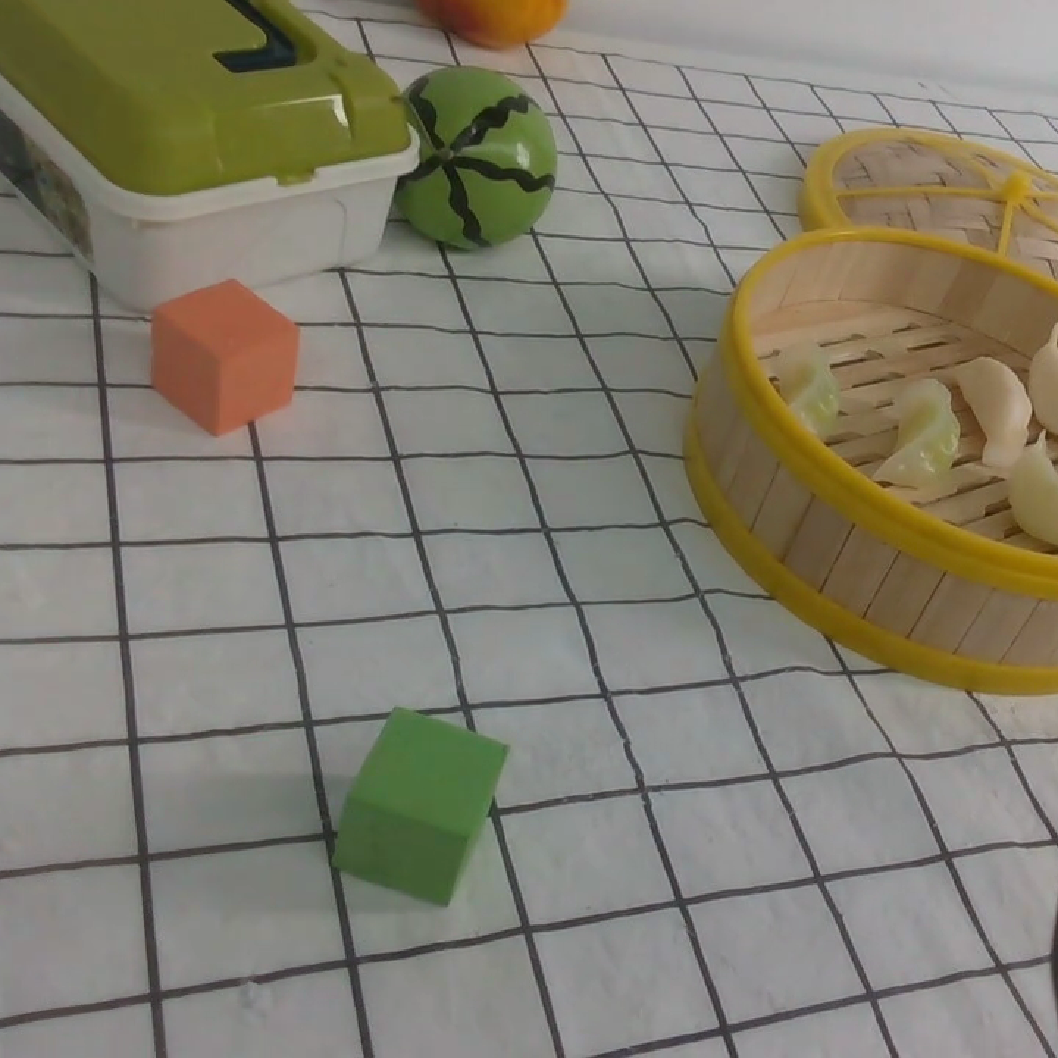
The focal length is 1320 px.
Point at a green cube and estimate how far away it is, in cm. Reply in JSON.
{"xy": [416, 810], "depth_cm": 36.3}
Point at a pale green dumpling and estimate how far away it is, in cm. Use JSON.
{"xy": [919, 465], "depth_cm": 56.7}
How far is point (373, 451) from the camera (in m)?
0.516
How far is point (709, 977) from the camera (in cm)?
39.4
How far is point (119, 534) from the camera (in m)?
0.447
